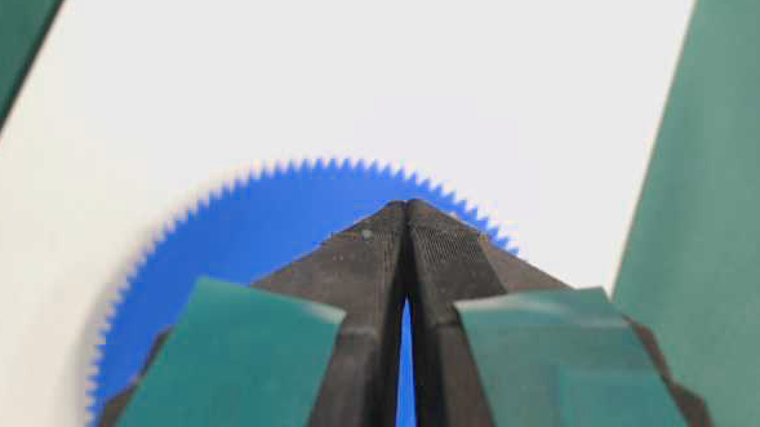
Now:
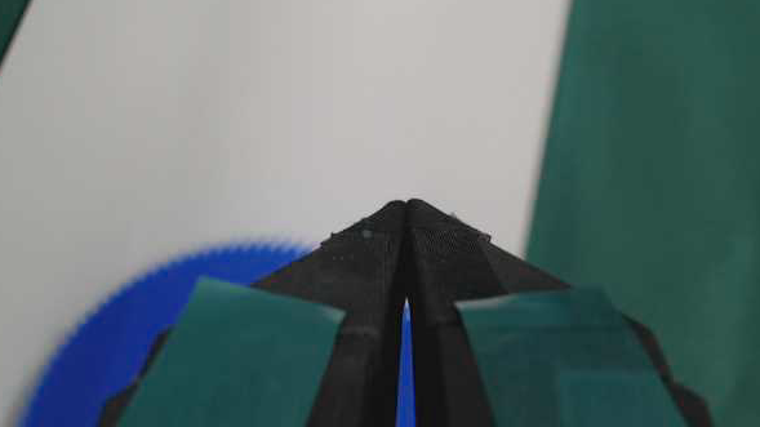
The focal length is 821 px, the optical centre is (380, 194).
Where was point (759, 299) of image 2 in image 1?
out of view
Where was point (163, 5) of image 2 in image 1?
out of view
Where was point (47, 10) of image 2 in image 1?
out of view
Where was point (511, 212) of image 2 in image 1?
[631, 158]
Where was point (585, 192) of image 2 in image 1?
[711, 147]
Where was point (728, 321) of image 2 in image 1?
out of view
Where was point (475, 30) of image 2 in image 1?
out of view
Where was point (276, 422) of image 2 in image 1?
on the gripper
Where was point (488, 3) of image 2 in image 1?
out of view
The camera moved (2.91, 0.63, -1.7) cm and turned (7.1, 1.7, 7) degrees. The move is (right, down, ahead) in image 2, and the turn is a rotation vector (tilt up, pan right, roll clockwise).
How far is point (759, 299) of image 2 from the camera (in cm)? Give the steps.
Match in image 1: out of view, so can't triangulate
Estimated depth ≈ 28.8 cm
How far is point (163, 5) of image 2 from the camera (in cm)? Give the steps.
Match in image 1: out of view, so can't triangulate
Estimated depth ≈ 32.0 cm
